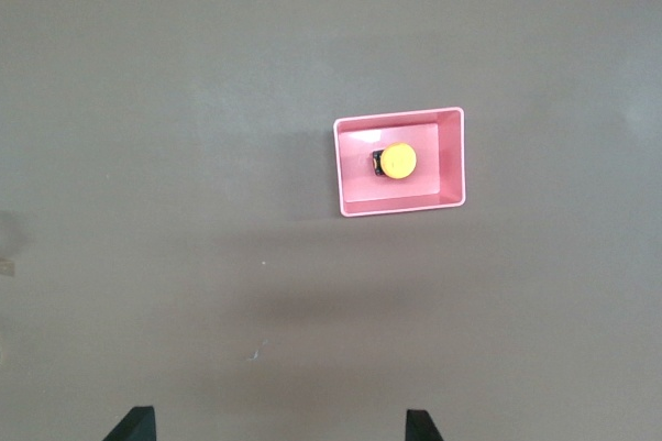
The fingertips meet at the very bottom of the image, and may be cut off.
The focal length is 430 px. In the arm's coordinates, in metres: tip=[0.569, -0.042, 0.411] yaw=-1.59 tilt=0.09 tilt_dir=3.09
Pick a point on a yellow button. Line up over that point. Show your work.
Yellow button: pixel (399, 160)
Where the gripper would land: (302, 247)
Gap right in the picture ≈ 0.111 m
Gap up in the picture ≈ 0.109 m
Picture right, in the arm's axes = (cos(yaw), sin(yaw)) = (cos(-1.59), sin(-1.59)) = (-0.019, -1.000)
Picture up, in the arm's axes = (-sin(yaw), cos(yaw)) = (1.000, -0.019)
Move = gap right × picture right + gap up × picture up = 0.111 × (-0.019, -1.000) + 0.109 × (1.000, -0.019) = (0.107, -0.113) m
Goal = tip + move = (0.569, -0.042) + (0.107, -0.113) = (0.676, -0.155) m
Distance to move = √(0.107² + (-0.113)²) = 0.156 m
Lined up before the move (within 0.02 m)? 0.156 ≥ 0.02, so no
